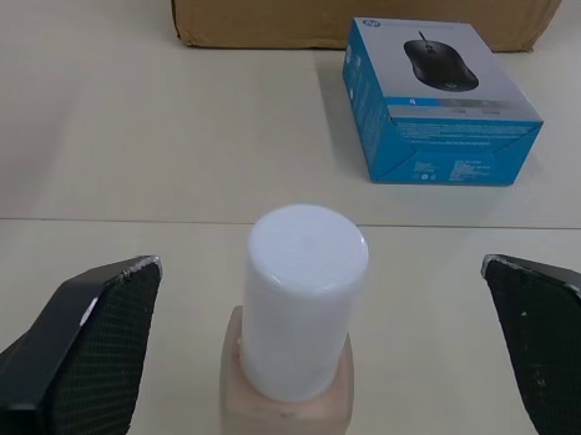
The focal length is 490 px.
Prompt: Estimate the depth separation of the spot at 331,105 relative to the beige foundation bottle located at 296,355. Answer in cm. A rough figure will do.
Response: Around 23 centimetres

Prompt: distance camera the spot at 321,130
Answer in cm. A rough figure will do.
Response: Around 31 centimetres

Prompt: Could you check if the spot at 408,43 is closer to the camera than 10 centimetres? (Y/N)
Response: N

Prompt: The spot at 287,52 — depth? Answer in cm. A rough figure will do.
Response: Around 38 centimetres

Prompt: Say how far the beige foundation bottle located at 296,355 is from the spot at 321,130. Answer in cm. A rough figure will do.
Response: Around 22 centimetres

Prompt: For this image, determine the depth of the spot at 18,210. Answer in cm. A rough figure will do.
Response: Around 24 centimetres

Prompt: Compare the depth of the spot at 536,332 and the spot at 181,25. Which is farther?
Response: The spot at 181,25

